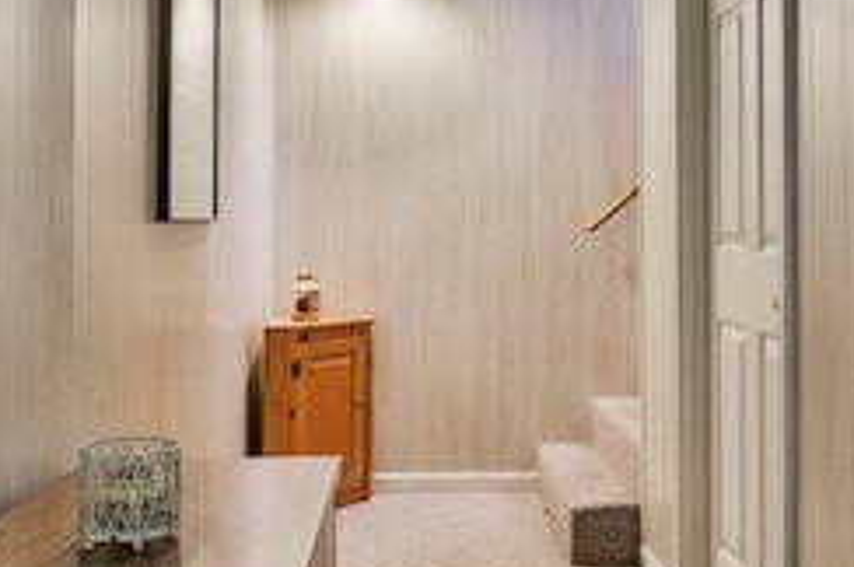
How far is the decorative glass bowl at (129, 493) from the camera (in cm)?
155.9
